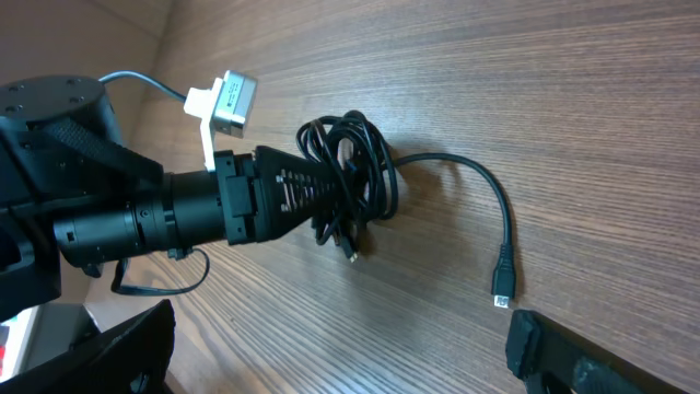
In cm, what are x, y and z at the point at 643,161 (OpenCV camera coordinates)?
(18.8, -2.2, 22.2)

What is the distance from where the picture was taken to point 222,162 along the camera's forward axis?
0.771ft

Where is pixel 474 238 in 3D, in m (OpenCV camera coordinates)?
(0.101, 0.033, 0.280)

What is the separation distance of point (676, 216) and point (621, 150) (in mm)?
50

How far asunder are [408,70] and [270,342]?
0.332 m

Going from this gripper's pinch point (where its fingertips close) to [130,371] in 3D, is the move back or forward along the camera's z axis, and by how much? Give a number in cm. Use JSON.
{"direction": "back", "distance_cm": 1.7}

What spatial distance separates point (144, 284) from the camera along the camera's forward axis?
644mm

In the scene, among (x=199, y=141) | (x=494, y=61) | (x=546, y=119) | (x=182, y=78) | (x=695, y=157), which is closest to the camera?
(x=695, y=157)

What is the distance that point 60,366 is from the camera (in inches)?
2.41

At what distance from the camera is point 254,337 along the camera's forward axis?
42.3cm

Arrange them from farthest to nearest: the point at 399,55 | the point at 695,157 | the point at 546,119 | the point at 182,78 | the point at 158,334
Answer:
the point at 182,78
the point at 399,55
the point at 546,119
the point at 695,157
the point at 158,334

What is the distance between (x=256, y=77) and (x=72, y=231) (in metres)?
0.383

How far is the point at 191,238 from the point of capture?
24.9 centimetres

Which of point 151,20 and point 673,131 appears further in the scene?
point 151,20

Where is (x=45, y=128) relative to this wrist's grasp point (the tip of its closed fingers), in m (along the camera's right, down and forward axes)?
(-0.155, -0.070, 0.087)

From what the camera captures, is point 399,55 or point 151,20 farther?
point 151,20

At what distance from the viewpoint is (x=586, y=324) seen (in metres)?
0.223

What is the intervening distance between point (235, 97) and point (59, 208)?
5.19 inches

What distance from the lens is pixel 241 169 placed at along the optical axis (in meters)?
0.241

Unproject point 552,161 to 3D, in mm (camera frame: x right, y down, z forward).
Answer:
(149, -25, 255)

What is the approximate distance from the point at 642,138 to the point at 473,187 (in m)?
0.112

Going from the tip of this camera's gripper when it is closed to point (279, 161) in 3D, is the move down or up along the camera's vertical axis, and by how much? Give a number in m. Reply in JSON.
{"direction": "up", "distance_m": 0.060}

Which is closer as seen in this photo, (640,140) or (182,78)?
(640,140)

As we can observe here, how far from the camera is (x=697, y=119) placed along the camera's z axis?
210 millimetres

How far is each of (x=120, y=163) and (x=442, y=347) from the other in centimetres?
26.3

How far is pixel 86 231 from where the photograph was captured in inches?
8.86

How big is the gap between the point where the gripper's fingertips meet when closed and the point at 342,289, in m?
0.264
